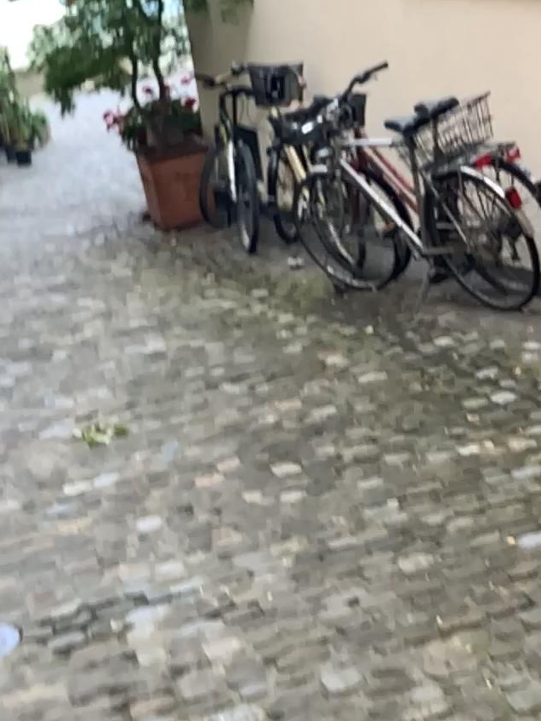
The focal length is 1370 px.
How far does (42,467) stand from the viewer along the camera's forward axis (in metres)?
4.69

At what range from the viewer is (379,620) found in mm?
3246

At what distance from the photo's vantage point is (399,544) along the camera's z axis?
3666mm

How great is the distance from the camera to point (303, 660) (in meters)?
3.12

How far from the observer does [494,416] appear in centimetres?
459

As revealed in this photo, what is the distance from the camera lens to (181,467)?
14.8 feet
